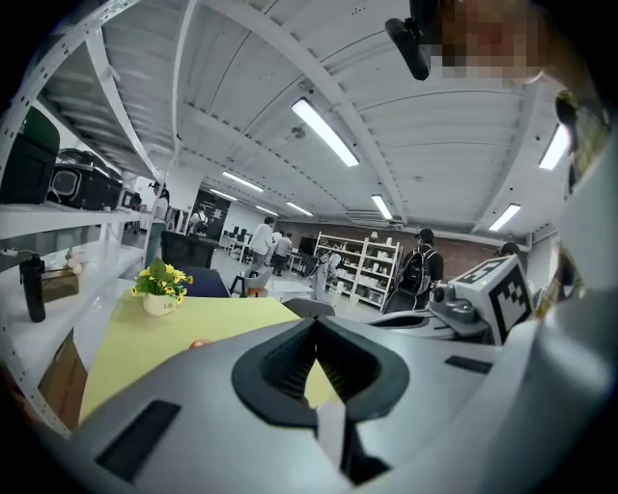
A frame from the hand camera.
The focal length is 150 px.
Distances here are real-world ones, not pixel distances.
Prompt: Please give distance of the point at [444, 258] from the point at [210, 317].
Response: Just about 4.95 metres.

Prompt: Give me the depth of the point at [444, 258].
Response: Its depth is about 3.21 metres.

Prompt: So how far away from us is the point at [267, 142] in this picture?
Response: Maybe 2.45 metres.

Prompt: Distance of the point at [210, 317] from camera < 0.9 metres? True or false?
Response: true

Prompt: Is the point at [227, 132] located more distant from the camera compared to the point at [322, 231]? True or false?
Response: false

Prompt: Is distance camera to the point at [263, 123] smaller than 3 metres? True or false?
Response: true

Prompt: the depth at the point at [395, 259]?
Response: Approximately 3.75 metres.

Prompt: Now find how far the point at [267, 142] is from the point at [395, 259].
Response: The distance is about 4.21 metres.

